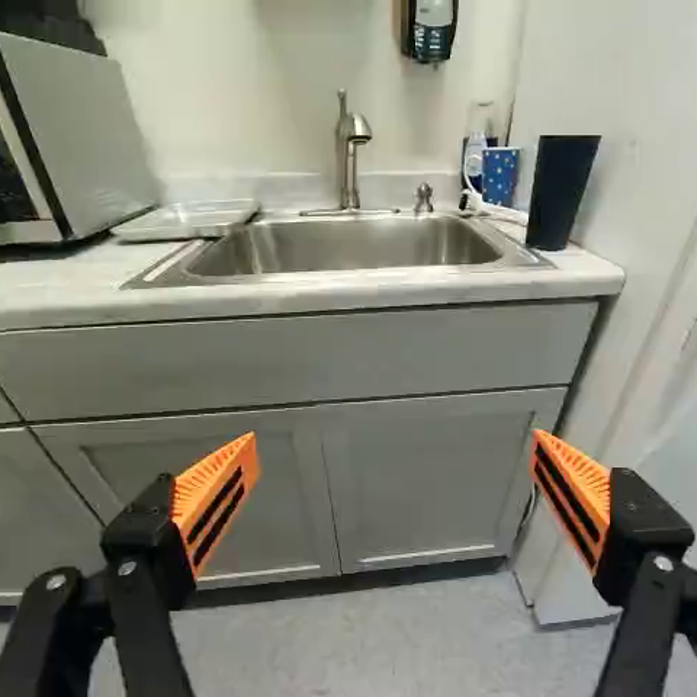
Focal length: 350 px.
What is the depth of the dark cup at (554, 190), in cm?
54.3
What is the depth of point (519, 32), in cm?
81.4
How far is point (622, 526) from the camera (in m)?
0.112
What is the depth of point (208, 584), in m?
0.851
